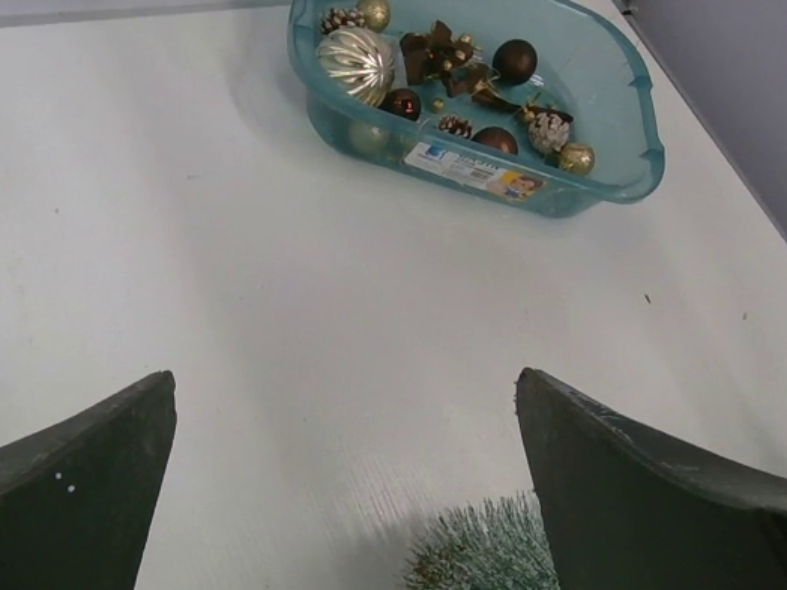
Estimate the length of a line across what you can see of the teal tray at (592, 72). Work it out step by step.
True size ≈ 37.1 cm
Edges: (290, 17), (658, 139)
Apparent size = √((658 - 290)² + (139 - 17)²) = 388 px
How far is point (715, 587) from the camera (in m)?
0.069
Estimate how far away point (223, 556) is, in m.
0.385
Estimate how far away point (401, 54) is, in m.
0.624
